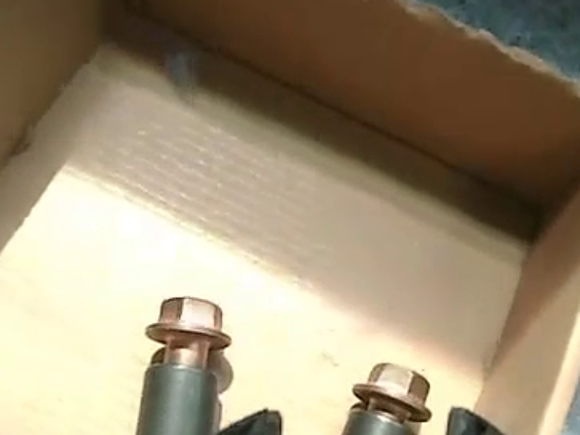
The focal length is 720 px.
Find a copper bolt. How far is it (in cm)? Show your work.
Pixel: (189, 327)
Edges: (146, 332), (224, 332)
Apparent span = 224 - 146 = 78 px
Real span: about 1.9 cm
Distance = focal length * real span / apparent span = 720 * 1.9 / 78 = 17.5 cm
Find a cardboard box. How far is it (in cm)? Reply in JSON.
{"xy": [321, 157], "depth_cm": 21.2}
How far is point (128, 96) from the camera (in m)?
0.208
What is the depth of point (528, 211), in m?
0.216
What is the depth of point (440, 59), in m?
0.184
